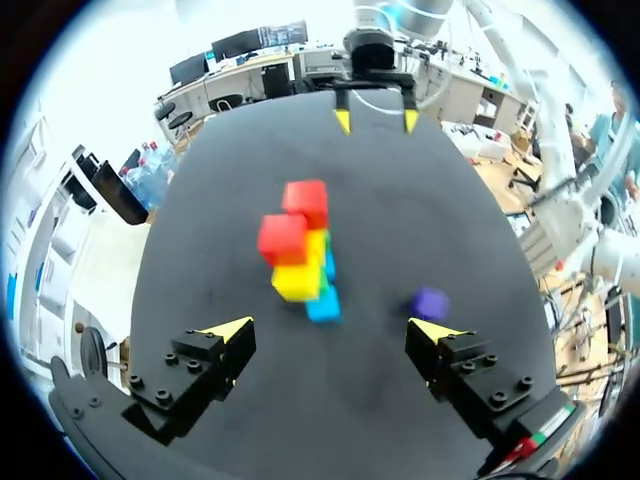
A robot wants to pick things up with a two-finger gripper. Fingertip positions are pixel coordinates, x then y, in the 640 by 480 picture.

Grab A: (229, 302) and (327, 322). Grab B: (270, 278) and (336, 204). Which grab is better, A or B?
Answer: B

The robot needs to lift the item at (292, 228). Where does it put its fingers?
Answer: [[265, 275], [338, 205]]

